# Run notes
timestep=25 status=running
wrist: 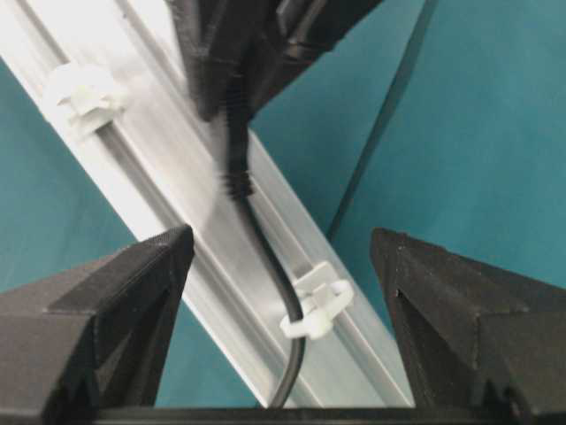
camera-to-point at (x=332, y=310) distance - 210 mm
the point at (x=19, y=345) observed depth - 78 mm
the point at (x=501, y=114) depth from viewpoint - 281 mm
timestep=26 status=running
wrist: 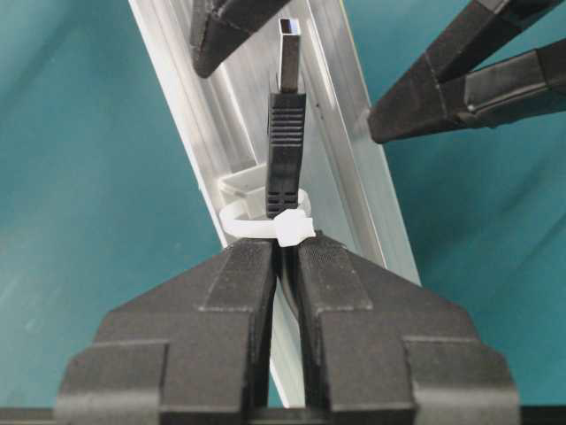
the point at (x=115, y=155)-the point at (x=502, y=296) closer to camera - The point at (x=115, y=155)
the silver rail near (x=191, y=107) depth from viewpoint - 178 mm
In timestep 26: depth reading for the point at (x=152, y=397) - 68 mm
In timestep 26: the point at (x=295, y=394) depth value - 222 mm
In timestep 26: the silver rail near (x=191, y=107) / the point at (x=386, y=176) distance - 69 mm
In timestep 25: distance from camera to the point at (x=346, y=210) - 271 mm
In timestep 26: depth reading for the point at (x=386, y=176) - 197 mm
